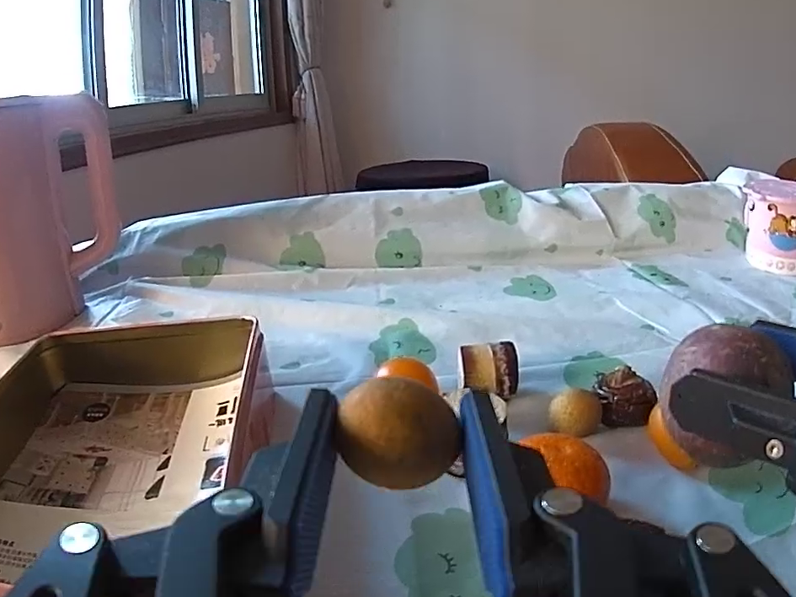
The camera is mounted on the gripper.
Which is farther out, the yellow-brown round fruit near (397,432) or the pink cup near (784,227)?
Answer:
The farther one is the pink cup.
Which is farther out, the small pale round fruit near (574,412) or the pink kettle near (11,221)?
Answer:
The farther one is the pink kettle.
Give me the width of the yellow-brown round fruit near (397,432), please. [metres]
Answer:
Something like 0.026 m.
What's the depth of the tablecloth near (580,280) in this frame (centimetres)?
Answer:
That's 43.8 cm.
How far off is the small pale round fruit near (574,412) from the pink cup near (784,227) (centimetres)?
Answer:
About 36.4 cm, straight-line.
